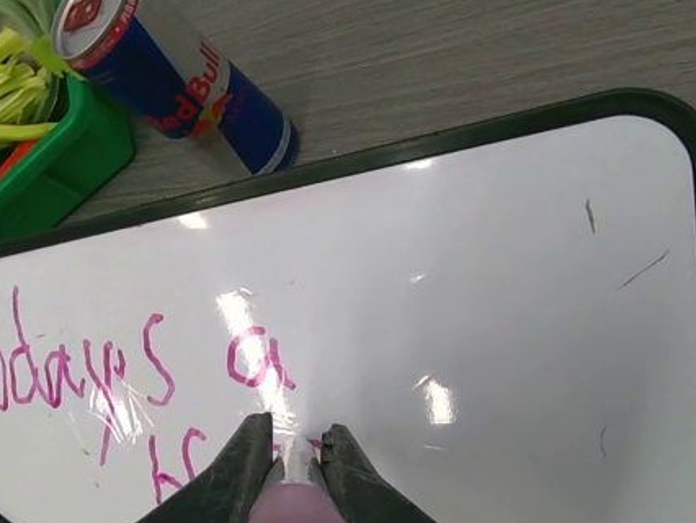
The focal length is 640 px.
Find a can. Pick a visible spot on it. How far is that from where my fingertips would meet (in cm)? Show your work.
Where the fingertips would meet: at (296, 436), depth ≈ 14.9 cm
Can: at (118, 33), depth ≈ 27.1 cm
Ahead = object depth − fingertip depth = 27.1 − 14.9 = 12.2 cm
Right of the fingertips ≈ -7.8 cm
Down from the fingertips ≈ -15.7 cm
Total distance = √(ahead² + right² + down²) = √(12.2² + (-7.8)² + (-15.7)²) = 21.4 cm
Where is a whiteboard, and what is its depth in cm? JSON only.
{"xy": [486, 306], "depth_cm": 16.5}
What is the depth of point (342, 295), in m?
0.18
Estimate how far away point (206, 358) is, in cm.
20.5
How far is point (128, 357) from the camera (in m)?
0.22
